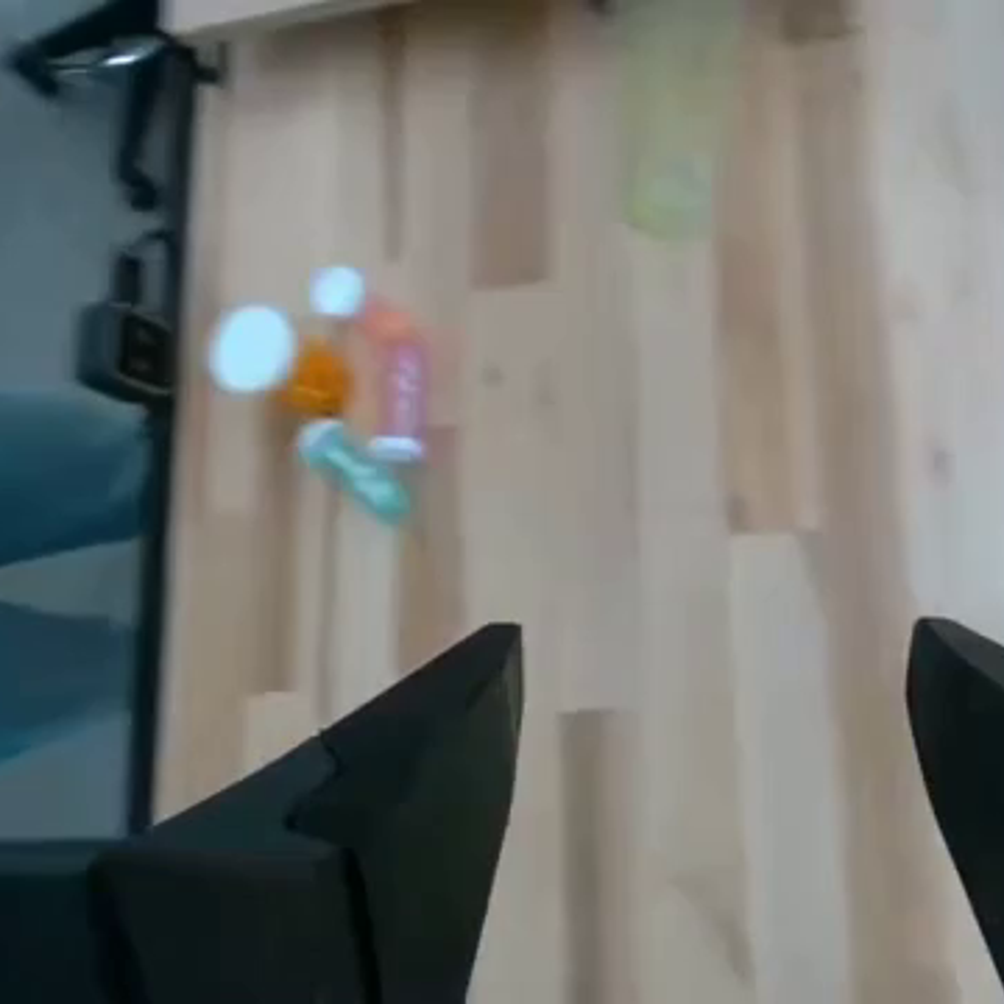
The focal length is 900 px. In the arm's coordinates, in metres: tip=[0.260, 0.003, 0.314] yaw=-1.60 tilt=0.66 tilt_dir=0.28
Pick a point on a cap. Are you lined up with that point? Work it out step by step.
Cap: pixel (252, 352)
Spot straight below the gripper: (812, 724)
Offset right in the image ≈ -0.260 m
Offset up in the image ≈ 0.177 m
Image right, in the arm's axes = (cos(yaw), sin(yaw)) = (cos(-1.60), sin(-1.60)) = (-0.029, -1.000)
Image up, in the arm's axes = (-sin(yaw), cos(yaw)) = (1.000, -0.029)
Move = offset right * image right + offset up * image up = -0.260 * (-0.029, -1.000) + 0.177 * (1.000, -0.029) = (0.185, 0.255) m
Goal = tip + move = (0.260, 0.003) + (0.185, 0.255) = (0.445, 0.258) m
Length of the move = sqrt(0.185^2 + 0.255^2) = 0.315 m
Lined up (within 0.02 m)? 0.315 >= 0.02, so no
